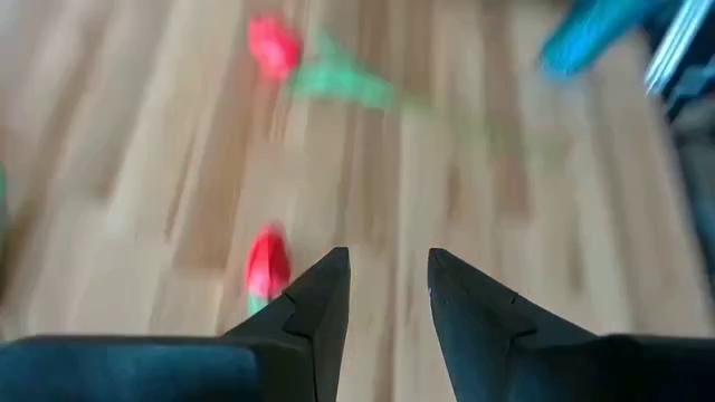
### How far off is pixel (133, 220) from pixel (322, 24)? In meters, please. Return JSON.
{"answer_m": 0.253}

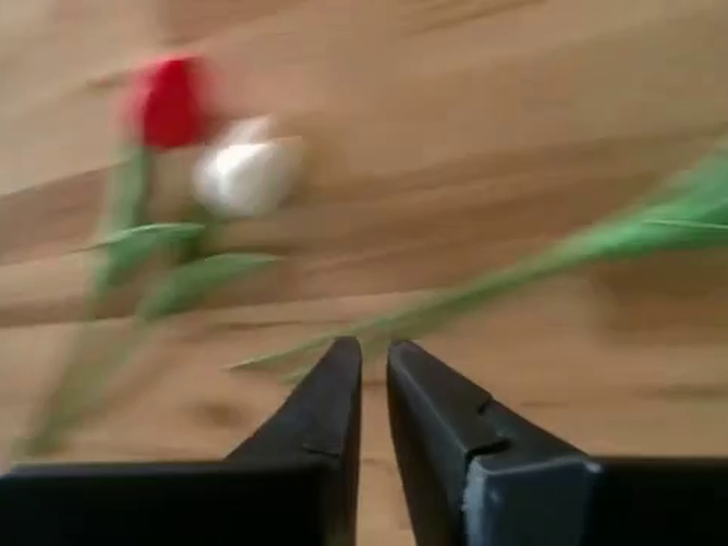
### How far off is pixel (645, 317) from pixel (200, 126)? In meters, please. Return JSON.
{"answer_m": 0.212}

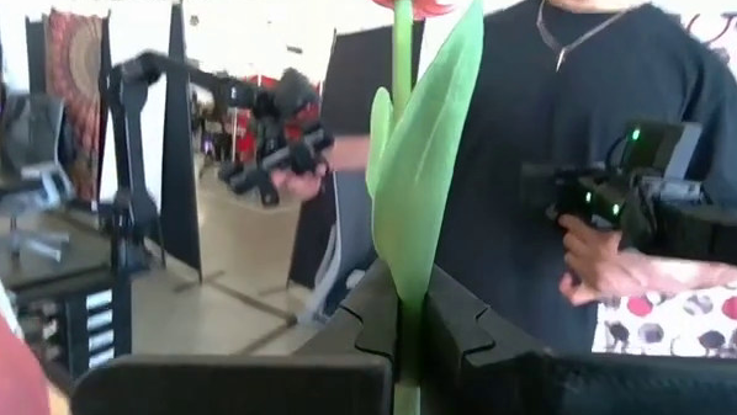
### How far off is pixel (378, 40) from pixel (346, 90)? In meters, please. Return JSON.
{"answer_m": 0.302}

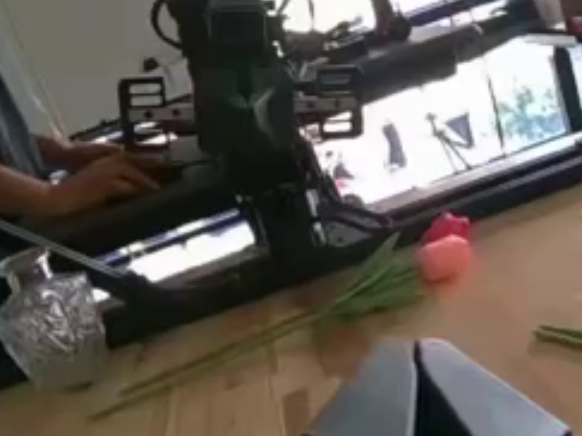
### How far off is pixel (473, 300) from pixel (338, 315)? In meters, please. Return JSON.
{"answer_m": 0.119}

